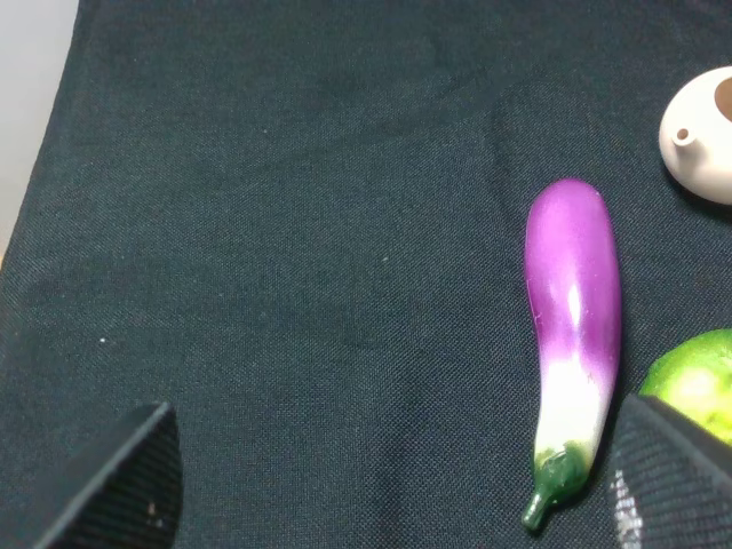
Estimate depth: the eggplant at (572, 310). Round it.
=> 36 cm.
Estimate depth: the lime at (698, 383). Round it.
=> 32 cm.
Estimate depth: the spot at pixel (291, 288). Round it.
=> 41 cm.
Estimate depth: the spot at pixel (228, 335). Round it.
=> 40 cm.
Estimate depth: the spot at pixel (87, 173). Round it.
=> 46 cm.
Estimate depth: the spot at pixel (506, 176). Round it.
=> 45 cm.
